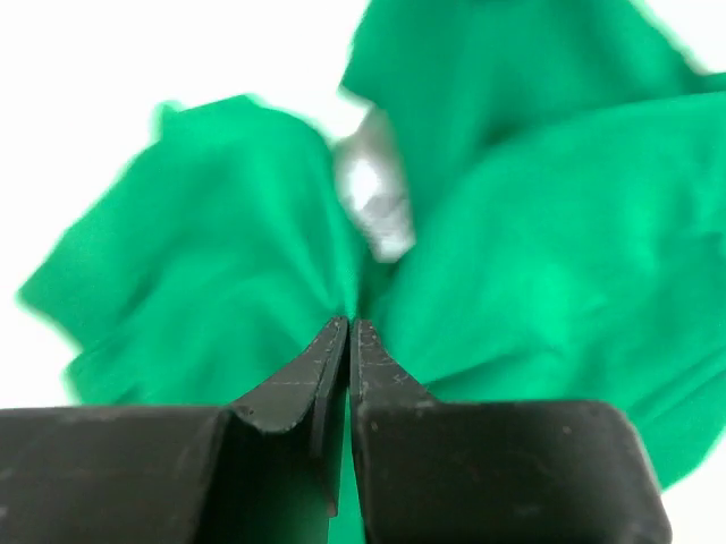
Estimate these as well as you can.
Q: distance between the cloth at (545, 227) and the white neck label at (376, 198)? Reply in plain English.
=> About 79 mm.
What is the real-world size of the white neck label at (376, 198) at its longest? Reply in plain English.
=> Somewhere around 66 mm.
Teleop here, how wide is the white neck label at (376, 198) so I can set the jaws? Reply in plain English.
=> Around 31 mm across.
